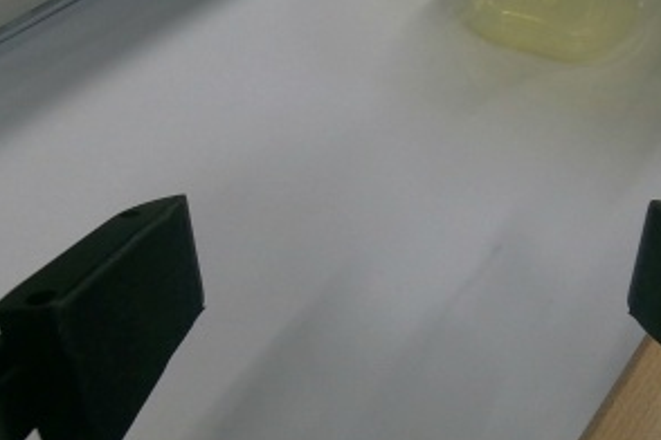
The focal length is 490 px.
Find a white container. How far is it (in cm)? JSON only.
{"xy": [556, 10], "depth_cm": 19.5}
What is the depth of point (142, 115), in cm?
16.8
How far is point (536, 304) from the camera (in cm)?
13.4
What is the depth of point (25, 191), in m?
0.15
